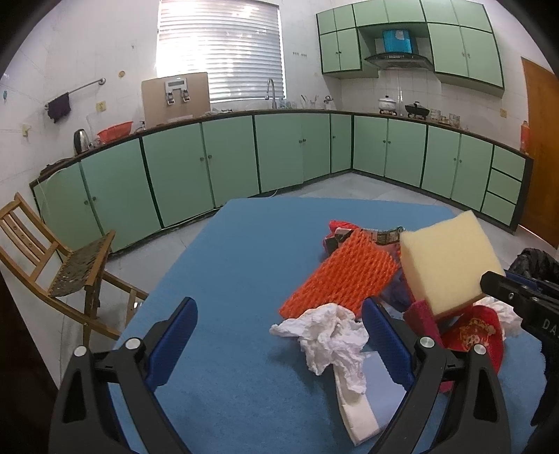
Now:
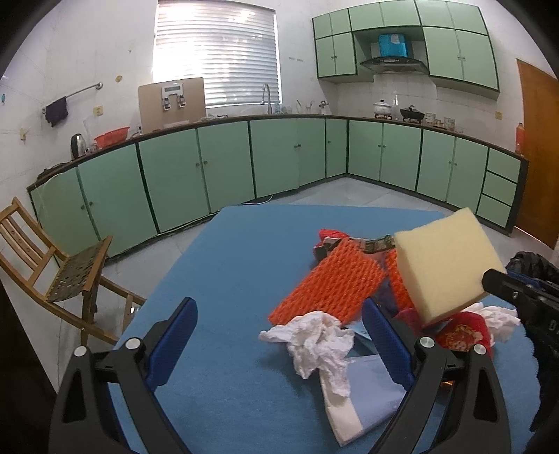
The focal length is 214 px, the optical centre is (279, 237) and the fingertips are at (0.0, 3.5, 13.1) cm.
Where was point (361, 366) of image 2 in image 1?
[375, 361]
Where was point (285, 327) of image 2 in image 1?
[297, 320]
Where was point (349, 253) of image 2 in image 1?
[362, 244]
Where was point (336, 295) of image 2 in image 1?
[349, 288]
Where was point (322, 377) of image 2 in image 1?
[336, 373]
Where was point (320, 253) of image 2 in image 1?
[331, 244]
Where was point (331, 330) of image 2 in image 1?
[346, 323]
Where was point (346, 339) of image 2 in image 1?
[361, 333]
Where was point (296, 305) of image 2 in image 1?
[307, 298]
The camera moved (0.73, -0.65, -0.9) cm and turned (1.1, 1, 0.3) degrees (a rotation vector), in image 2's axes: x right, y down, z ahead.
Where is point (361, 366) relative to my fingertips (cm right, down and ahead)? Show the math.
In image 1: (375, 361)
Lens distortion: too large to triangulate
Depth by eye: about 14.2 cm
Right of the camera: about 6.7 cm
Down from the camera: about 10.5 cm
Offset = (right, down, depth) - fingertips = (6.7, 10.5, 14.2) - (0.0, 3.5, 13.1) = (6.7, 7.0, 1.1) cm
If I closed now, would that point be between the fingertips? no
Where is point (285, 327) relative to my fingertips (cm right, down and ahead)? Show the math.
In image 1: (297, 320)
Lens distortion: small
Without the rotation = (297, 320) rotated by (-1.1, -1, -0.3) degrees = (294, 325)
Disparity in x = 294 - 285 = 9 px, too small to triangulate
Depth by eye: about 17.8 cm
Right of the camera: about 0.6 cm
Down from the camera: about 8.0 cm
Offset = (right, down, depth) - fingertips = (0.6, 8.0, 17.8) - (0.0, 3.5, 13.1) = (0.6, 4.5, 4.7) cm
If I closed now, would that point be between the fingertips? no
